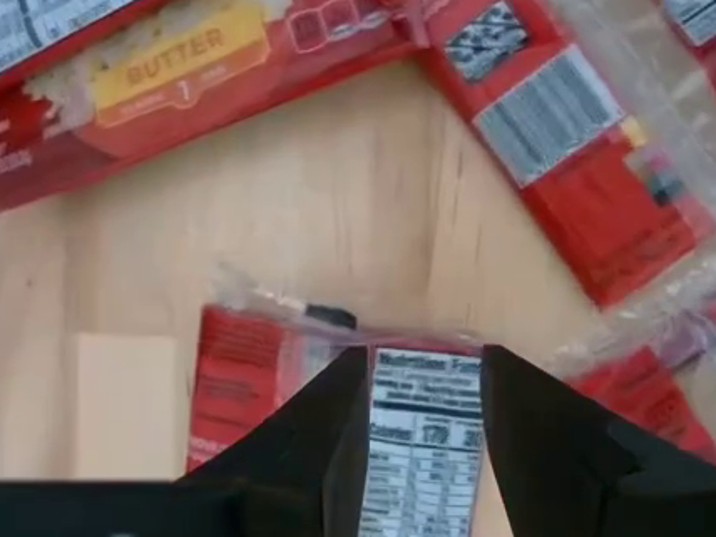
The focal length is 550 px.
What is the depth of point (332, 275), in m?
0.192
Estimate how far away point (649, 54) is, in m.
0.166
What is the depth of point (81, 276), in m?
0.203
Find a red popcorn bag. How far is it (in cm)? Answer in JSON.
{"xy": [270, 34], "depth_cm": 16.7}
